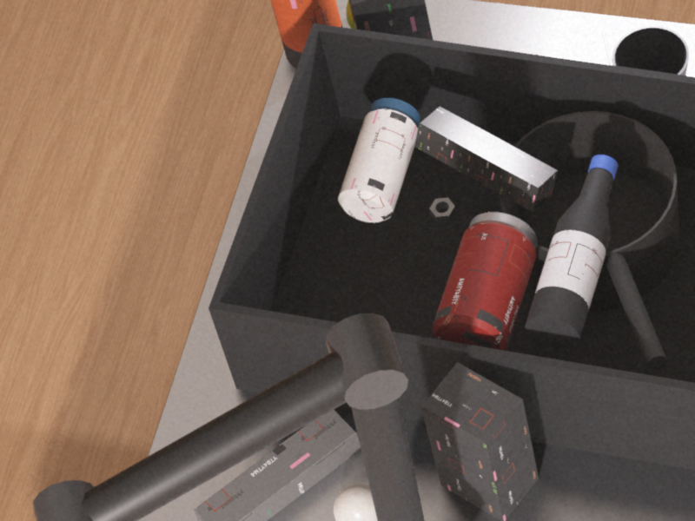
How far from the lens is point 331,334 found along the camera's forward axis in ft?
9.326

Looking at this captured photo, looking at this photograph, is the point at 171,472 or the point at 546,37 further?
the point at 546,37

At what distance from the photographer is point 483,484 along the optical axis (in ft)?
10.735

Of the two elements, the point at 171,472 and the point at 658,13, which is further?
the point at 658,13

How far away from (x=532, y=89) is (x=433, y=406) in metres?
0.466

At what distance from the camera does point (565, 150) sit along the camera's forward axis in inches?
138.25

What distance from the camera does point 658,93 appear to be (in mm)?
3432

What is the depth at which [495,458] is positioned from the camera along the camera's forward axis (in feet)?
10.556

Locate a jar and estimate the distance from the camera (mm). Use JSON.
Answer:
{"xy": [486, 282], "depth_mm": 3283}

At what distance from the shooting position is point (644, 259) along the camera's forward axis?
3389 mm

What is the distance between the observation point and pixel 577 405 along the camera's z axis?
3272 mm

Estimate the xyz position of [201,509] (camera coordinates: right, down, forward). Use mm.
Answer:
(-161, 273, 3342)

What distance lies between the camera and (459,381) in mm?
3227

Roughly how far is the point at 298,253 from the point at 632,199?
1.292ft

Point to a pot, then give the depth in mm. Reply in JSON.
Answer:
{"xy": [629, 204], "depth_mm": 3518}

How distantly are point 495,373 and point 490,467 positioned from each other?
10.8 cm

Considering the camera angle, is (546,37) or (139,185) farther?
(139,185)

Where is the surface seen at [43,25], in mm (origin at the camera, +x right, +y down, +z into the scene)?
(-472, -364, 4721)

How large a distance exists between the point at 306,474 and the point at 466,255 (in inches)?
11.82
